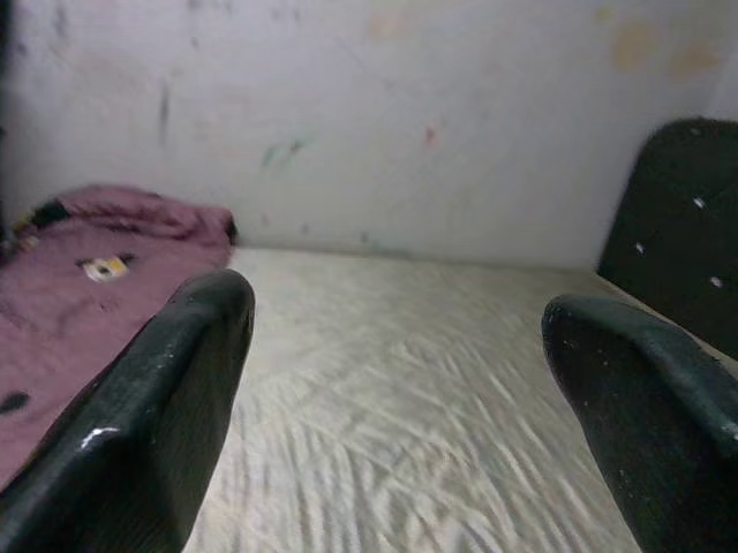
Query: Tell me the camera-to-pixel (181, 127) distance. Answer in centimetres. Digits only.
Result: 126.8
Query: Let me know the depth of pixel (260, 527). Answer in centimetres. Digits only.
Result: 57.3
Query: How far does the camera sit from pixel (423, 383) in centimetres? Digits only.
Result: 89.9
